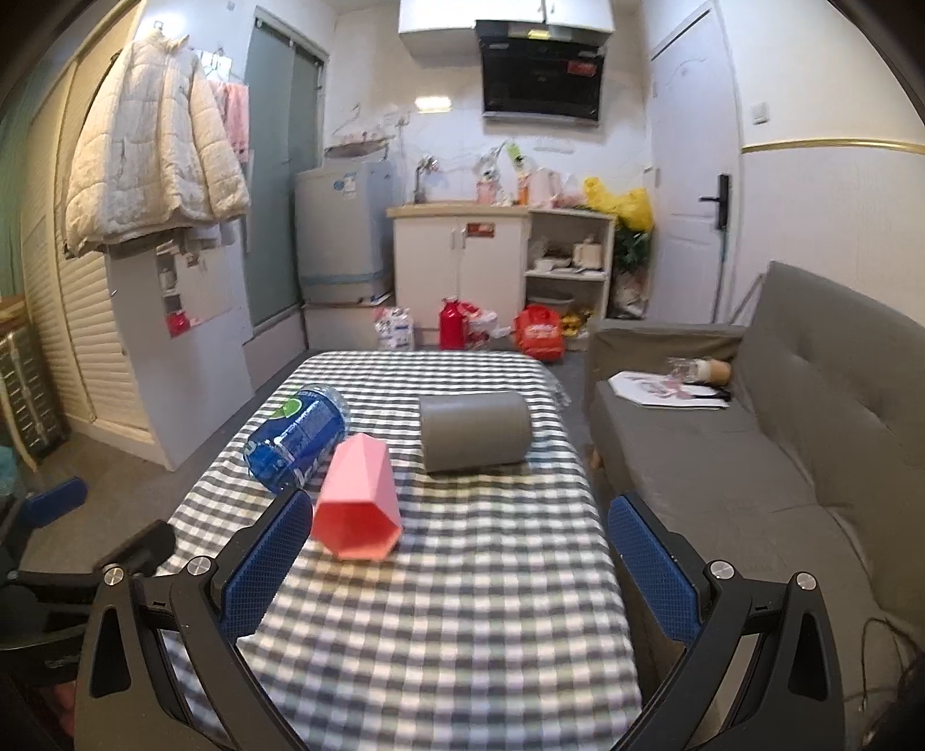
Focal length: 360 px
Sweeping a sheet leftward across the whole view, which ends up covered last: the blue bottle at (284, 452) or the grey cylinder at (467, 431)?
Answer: the blue bottle
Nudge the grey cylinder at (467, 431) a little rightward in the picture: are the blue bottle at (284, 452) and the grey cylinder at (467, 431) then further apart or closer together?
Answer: further apart
